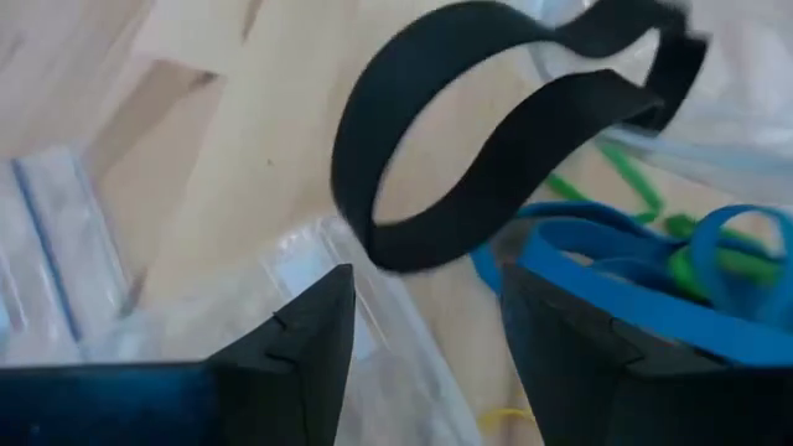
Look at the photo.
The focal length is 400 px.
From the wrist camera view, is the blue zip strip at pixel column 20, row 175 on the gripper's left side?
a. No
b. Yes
b
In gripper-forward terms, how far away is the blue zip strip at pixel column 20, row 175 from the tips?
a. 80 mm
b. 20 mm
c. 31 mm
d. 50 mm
d
